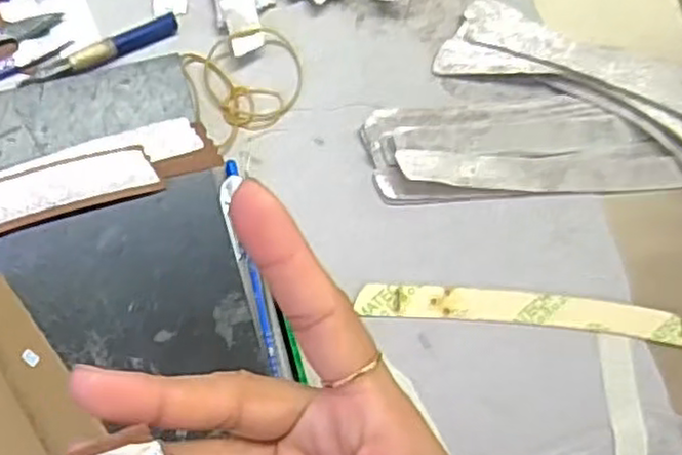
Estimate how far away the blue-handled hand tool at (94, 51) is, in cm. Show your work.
Edges: (21, 84), (178, 19)
Actual span parallel to the image plane: about 8.9 cm
Apparent span = sqrt((178 - 21)^2 + (84 - 19)^2) = 170 px
Focal length: about 730 px
Distance = focal length * actual span / apparent span = 730 * 8.9 / 170 = 38.2 cm
